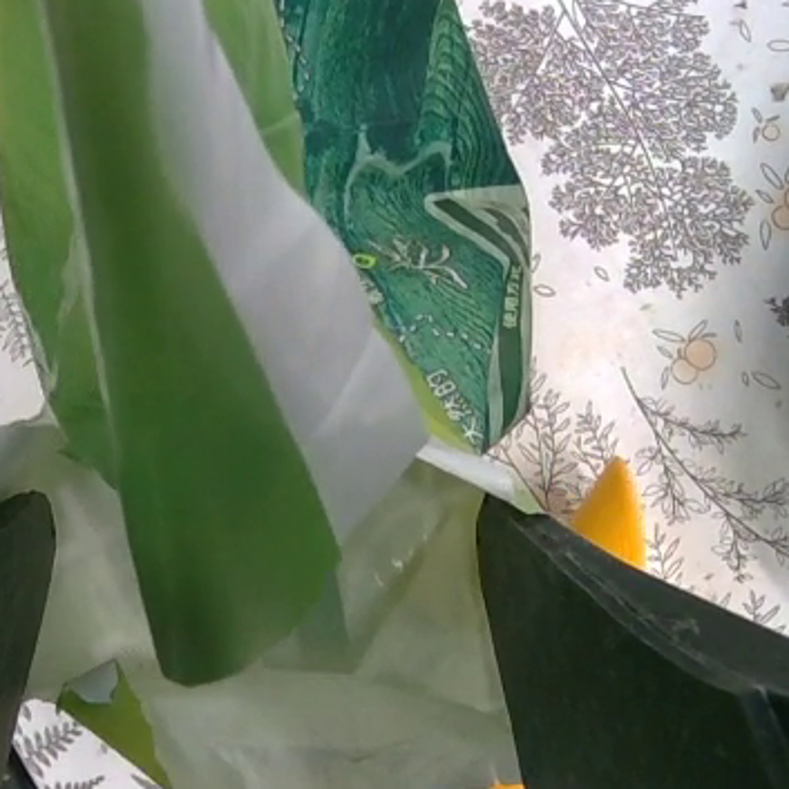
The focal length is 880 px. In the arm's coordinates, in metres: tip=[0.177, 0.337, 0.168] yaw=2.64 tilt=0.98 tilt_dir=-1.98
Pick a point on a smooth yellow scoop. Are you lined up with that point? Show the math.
Smooth yellow scoop: at (611, 515)
Spot straight below the gripper: (263, 513)
Gap right in the picture ≈ 0.087 m
Gap up in the picture ≈ -0.004 m
Picture right, in the arm's axes = (cos(yaw), sin(yaw)) = (cos(2.64), sin(2.64)) = (-0.877, 0.481)
Picture up, in the arm's axes = (-sin(yaw), cos(yaw)) = (-0.481, -0.877)
Move = gap right × picture right + gap up × picture up = 0.087 × (-0.877, 0.481) + (-0.004) × (-0.481, -0.877) = (-0.074, 0.045) m
Goal = tip + move = (0.177, 0.337) + (-0.074, 0.045) = (0.103, 0.382) m
Length of the move = √((-0.074)² + 0.045²) = 0.087 m
Lined up (within 0.02 m)? 0.087 ≥ 0.02, so no
